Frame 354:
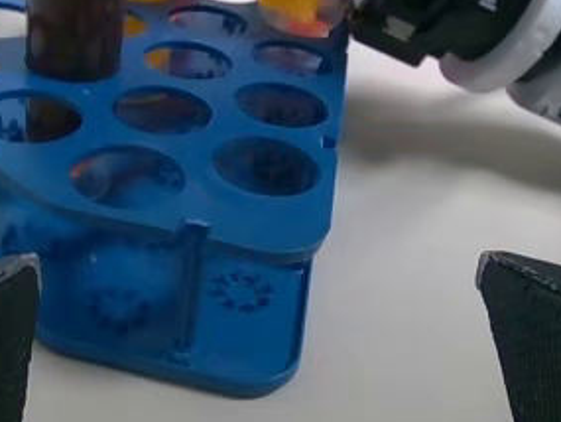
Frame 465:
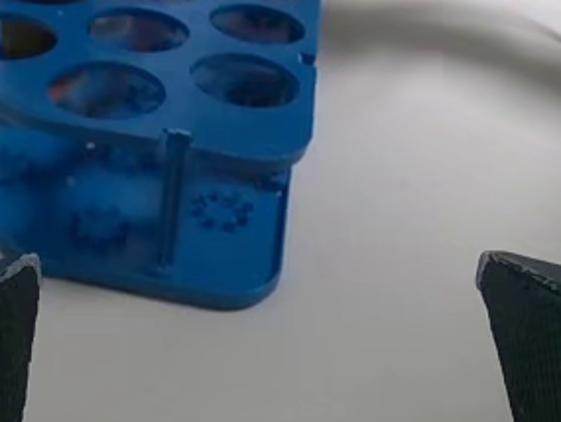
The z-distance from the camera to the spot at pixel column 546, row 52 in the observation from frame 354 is 288 millimeters.
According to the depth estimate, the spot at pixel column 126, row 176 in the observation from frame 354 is 201 millimeters from the camera.
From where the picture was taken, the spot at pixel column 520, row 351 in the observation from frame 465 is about 97 millimeters away.
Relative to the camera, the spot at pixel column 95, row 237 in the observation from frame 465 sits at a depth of 200 millimeters.
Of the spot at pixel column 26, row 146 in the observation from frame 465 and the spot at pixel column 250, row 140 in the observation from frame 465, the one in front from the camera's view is the spot at pixel column 250, row 140 in the observation from frame 465.
